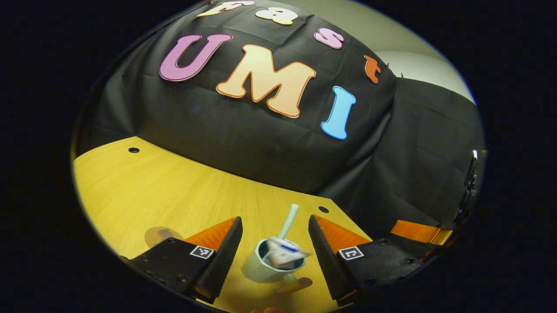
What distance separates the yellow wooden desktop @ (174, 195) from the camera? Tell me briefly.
Estimated at 10.8 inches.
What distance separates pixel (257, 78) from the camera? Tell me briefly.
Estimated at 17.4 inches.
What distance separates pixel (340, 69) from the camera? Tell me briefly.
Estimated at 18.6 inches.
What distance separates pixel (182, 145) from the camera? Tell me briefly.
Estimated at 18.7 inches.
